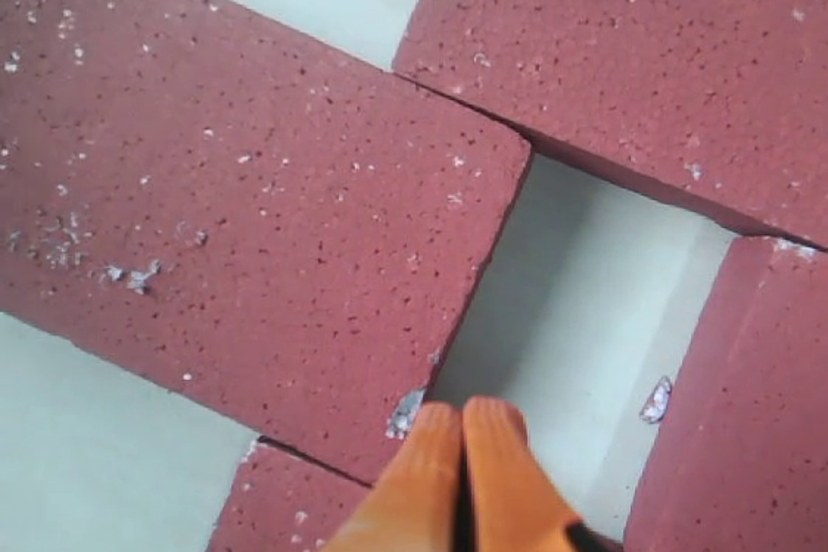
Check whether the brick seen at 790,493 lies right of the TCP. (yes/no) yes
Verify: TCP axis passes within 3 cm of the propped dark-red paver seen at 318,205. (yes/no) no
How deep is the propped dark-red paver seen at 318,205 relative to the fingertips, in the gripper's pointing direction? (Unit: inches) about 4.6 in
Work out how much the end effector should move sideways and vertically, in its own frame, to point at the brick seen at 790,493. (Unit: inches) 3.8 in right and 2.7 in down
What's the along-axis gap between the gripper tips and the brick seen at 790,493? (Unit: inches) about 3.1 in
